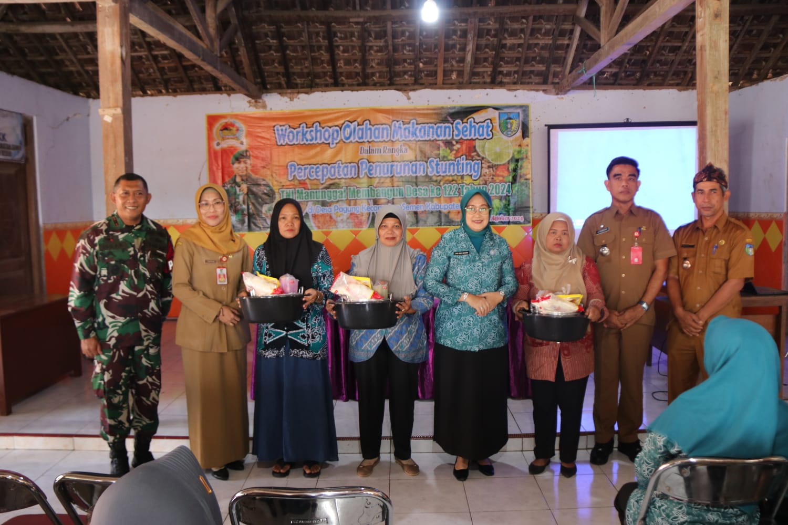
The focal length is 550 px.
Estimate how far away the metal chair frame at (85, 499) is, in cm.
152.3
